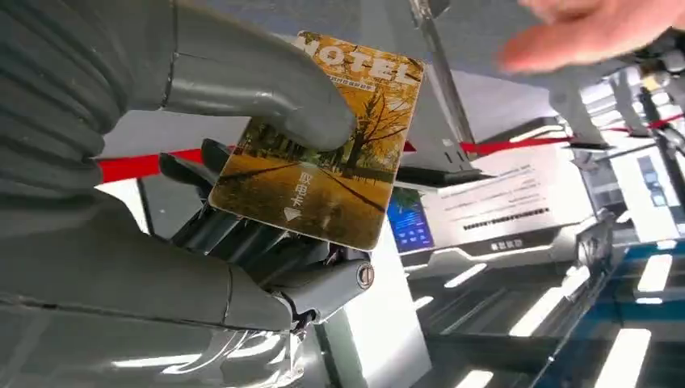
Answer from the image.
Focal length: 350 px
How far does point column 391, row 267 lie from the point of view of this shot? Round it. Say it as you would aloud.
Three hundred eighty-four centimetres.
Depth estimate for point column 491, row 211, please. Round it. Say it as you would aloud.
Seven hundred fifty-four centimetres.
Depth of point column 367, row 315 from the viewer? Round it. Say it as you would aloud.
Three hundred forty-one centimetres.
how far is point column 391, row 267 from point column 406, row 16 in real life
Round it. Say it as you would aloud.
Two hundred eighty-seven centimetres.
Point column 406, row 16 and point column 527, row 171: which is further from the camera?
Point column 527, row 171.
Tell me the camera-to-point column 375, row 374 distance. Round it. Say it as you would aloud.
Three hundred thirty-one centimetres.
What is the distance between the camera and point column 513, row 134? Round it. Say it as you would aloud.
Six hundred ninety centimetres.
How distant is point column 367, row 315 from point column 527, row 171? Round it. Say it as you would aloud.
Five hundred twenty-five centimetres.
